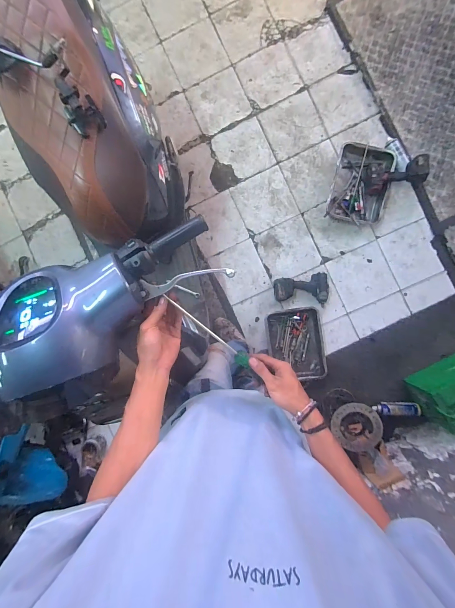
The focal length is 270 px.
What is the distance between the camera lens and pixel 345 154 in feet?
4.668

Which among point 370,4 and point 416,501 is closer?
point 416,501

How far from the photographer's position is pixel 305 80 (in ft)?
4.827

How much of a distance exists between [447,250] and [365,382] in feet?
2.728

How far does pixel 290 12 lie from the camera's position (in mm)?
1481

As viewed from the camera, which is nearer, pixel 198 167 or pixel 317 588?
pixel 317 588

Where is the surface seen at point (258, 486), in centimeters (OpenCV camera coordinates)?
(4.0, 23.2, 33.9)

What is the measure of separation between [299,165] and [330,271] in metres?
0.603

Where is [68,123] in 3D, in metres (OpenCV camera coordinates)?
(-0.436, -0.495, 0.724)

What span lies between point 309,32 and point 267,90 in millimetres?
378

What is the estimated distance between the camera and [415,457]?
1.302 m

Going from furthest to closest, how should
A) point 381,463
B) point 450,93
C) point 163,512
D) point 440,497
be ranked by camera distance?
point 450,93 → point 381,463 → point 440,497 → point 163,512

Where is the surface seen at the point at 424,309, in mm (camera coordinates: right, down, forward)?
(1054, 27, 1442)

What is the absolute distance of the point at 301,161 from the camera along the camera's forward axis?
4.833 feet

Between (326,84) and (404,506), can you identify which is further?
(326,84)

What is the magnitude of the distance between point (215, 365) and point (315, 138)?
1.355 metres

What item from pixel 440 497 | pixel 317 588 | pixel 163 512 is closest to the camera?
pixel 317 588

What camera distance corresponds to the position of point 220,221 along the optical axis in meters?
1.514

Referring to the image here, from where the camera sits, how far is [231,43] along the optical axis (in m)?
1.484

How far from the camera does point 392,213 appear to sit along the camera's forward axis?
1.431 meters

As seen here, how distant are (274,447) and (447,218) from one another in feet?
5.311

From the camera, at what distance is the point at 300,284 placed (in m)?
1.455

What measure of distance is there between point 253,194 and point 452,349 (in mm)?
1393
